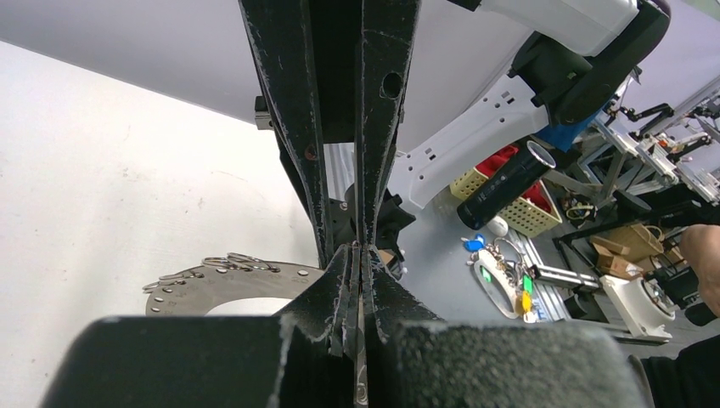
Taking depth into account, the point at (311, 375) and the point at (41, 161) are 51.6 cm apart.
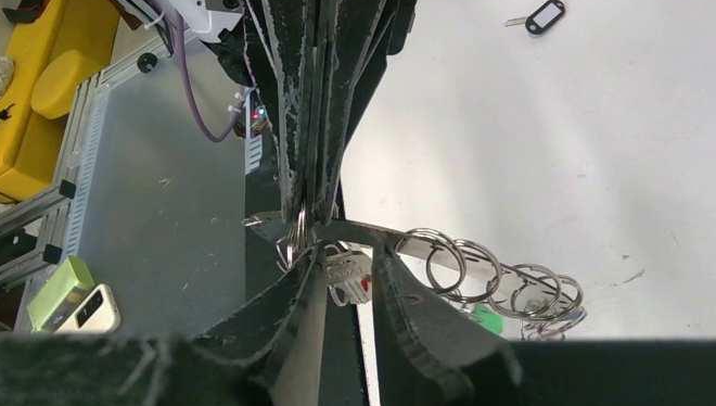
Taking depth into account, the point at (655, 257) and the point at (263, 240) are 38.5 cm apart.
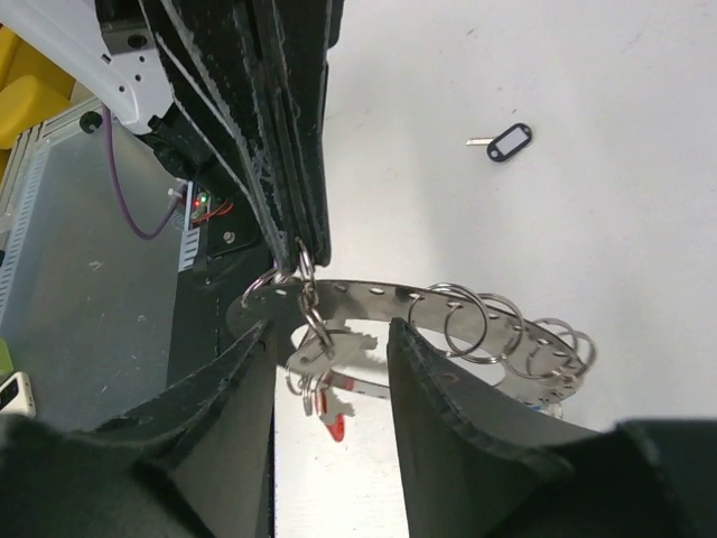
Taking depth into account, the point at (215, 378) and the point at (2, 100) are 271.0 cm apart.
